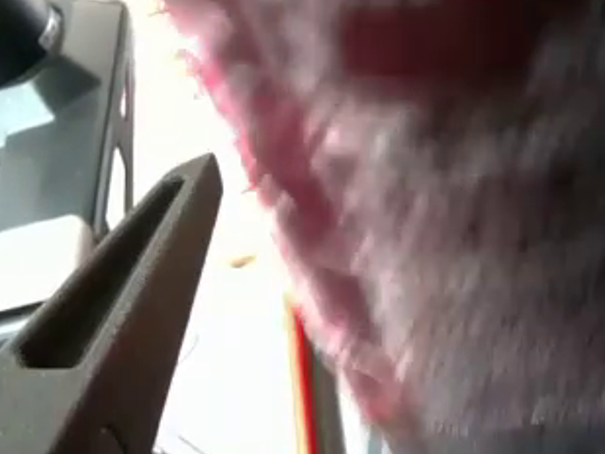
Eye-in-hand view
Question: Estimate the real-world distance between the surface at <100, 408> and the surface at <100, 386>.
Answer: 0.003 meters

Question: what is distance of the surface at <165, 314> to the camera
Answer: 0.102 meters

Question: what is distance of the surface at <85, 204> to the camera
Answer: 0.385 meters

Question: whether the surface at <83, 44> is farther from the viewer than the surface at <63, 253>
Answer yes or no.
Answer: Yes

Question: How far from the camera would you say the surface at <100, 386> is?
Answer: 0.085 meters

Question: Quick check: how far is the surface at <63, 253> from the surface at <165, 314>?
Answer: 0.283 meters

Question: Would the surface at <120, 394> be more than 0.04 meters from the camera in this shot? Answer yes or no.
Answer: Yes

